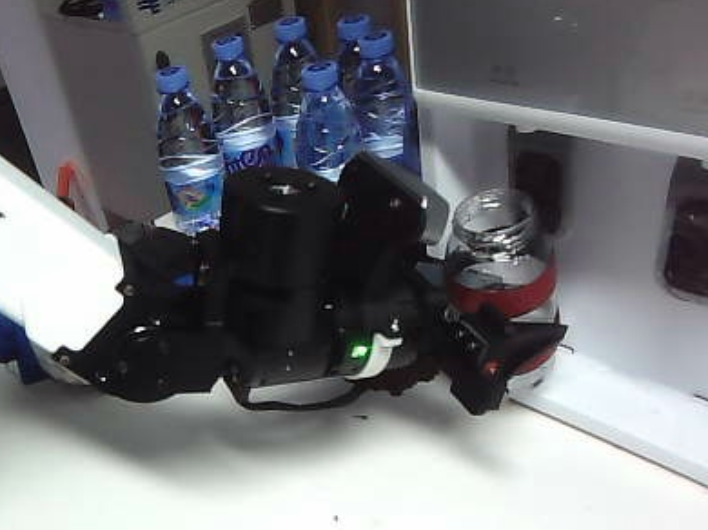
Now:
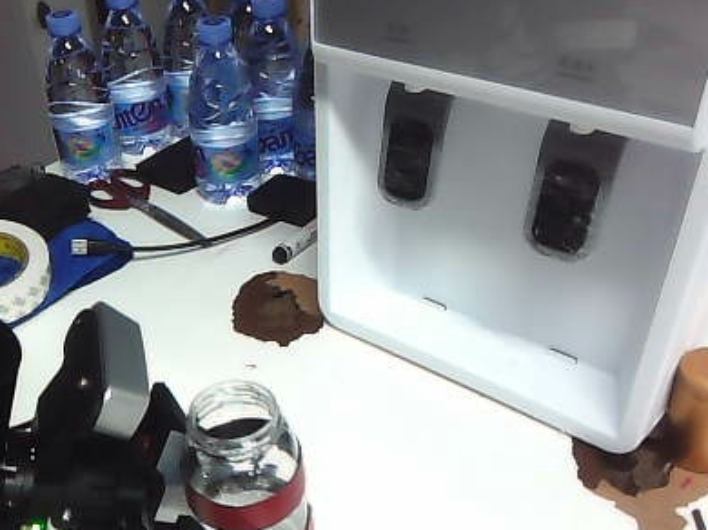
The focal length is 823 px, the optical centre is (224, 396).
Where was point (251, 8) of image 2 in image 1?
[358, 48]
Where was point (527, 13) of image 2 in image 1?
[644, 48]
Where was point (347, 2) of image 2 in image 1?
[448, 48]
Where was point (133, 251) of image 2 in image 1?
hidden
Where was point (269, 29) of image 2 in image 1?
[377, 69]
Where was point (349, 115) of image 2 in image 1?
[457, 157]
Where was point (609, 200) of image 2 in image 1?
out of view
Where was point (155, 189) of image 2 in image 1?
hidden
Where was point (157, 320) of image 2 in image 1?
hidden
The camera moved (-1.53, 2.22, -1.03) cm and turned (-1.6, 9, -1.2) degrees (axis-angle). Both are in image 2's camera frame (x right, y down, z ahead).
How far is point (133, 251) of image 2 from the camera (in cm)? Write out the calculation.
Same point in image 1: hidden, so can't triangulate
Depth by eye: about 73.7 cm
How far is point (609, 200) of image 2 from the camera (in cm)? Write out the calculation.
Same point in image 1: out of view, so can't triangulate
Depth by eye: about 45.9 cm
